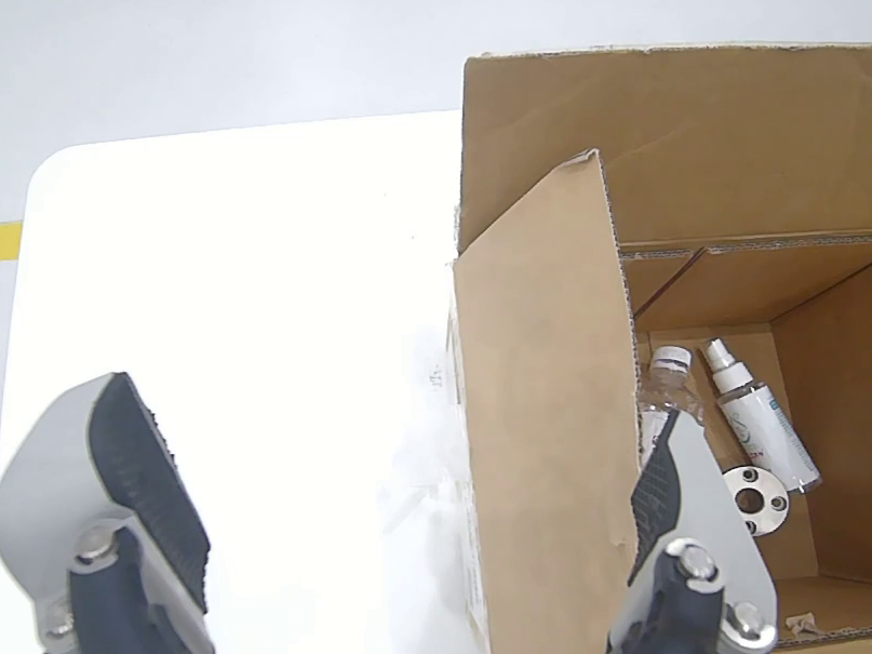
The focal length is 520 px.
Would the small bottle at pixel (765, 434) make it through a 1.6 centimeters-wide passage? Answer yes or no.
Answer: no
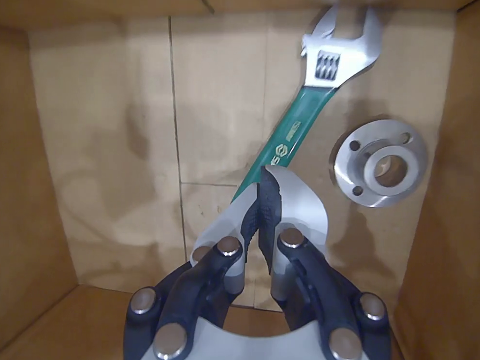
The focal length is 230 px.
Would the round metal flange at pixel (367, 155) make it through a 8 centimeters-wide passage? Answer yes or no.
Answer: yes
